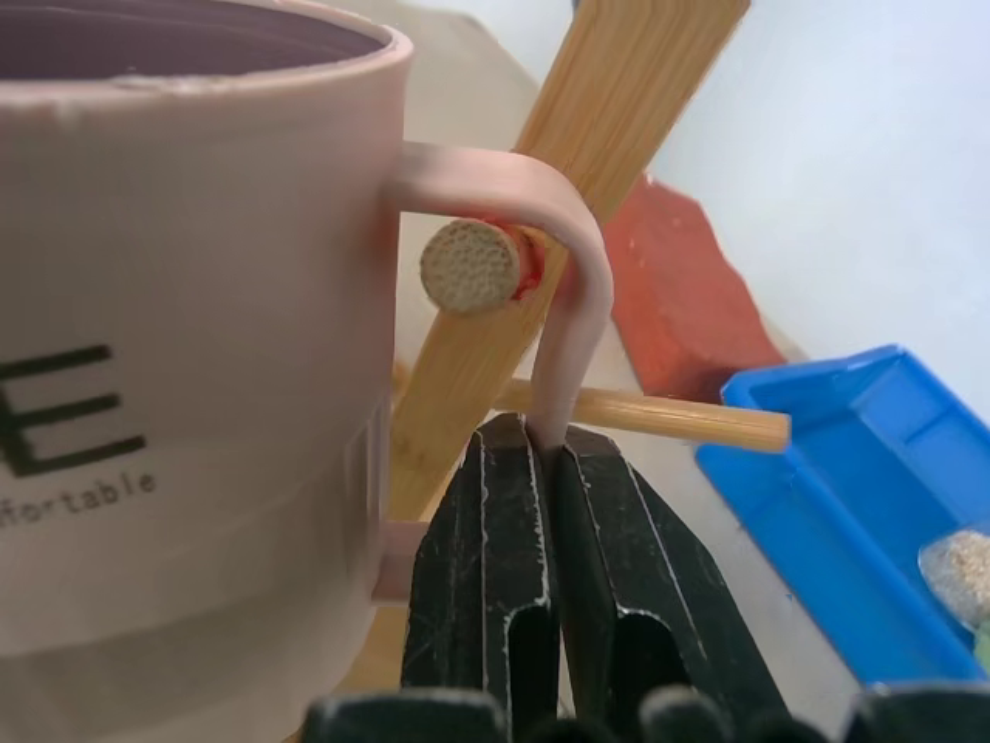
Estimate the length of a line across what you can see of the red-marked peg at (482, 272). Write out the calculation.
True size ≈ 1.1 cm
Edge pixels: (482, 222), (482, 311)
Apparent size = 311 - 222 = 89 px
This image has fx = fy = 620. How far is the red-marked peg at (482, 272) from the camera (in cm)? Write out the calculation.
Distance = focal length × true size / apparent size = 620 × 1.1 / 89 = 7.7 cm
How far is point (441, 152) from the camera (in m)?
0.080
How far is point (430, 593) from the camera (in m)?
0.060
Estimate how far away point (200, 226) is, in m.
0.060
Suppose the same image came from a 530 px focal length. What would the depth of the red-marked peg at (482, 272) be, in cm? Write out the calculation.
Distance = focal length × true size / apparent size = 530 × 1.1 / 89 = 6.6 cm
